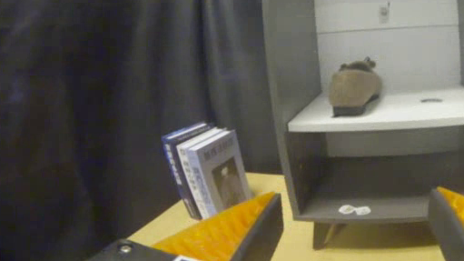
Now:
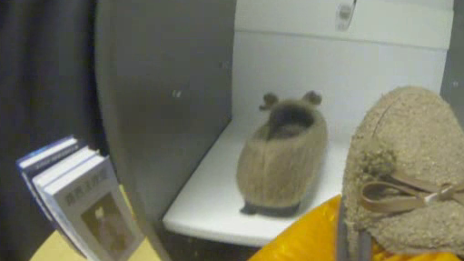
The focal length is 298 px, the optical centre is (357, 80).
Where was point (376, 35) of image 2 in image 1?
[408, 22]
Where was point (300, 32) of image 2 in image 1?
[359, 27]
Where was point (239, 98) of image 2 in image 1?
[326, 76]
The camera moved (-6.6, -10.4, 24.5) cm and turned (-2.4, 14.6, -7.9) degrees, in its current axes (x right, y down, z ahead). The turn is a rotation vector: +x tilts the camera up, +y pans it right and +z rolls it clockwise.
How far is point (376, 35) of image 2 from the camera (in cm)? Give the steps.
In image 1: (408, 22)
Lens distortion: too large to triangulate
Estimated depth ≈ 48.1 cm
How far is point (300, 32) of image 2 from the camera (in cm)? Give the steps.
In image 1: (359, 27)
Lens distortion: too large to triangulate
Estimated depth ≈ 46.6 cm
